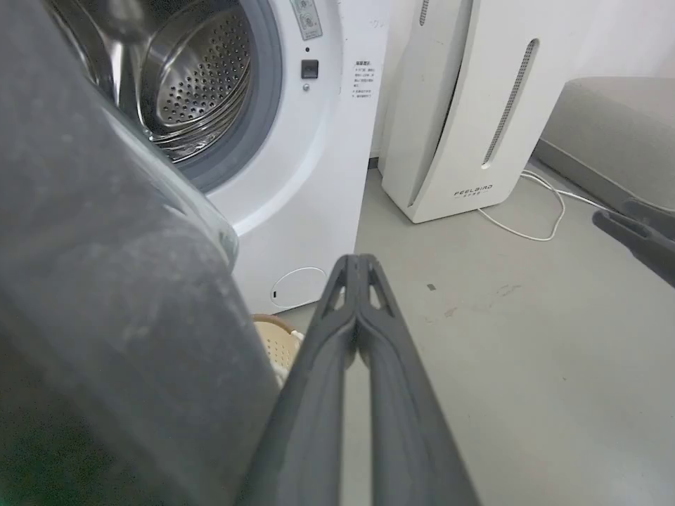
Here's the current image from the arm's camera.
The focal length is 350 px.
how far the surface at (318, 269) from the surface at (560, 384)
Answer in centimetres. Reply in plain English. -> I'd say 53.6 cm.
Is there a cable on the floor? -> Yes, there is.
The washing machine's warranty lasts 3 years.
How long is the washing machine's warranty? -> The washing machine's warranty is 3 years.
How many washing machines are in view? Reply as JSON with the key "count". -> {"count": 1}
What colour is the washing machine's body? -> The washing machine's body is white.
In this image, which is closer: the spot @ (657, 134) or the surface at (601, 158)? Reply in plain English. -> The spot @ (657, 134), by the look of it.
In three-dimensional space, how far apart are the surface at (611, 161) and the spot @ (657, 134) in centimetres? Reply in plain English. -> Around 14.8 cm, point to point.
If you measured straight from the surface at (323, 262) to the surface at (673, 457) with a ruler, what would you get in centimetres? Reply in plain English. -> Roughly 73.8 cm.
